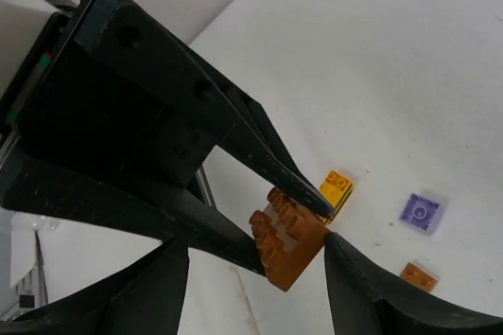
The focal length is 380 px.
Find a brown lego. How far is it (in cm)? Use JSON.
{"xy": [289, 234], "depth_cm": 15.9}
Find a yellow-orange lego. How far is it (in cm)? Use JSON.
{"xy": [336, 188], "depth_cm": 43.7}
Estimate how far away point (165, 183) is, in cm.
19.2
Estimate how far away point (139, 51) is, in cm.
12.8
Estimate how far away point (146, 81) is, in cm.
13.4
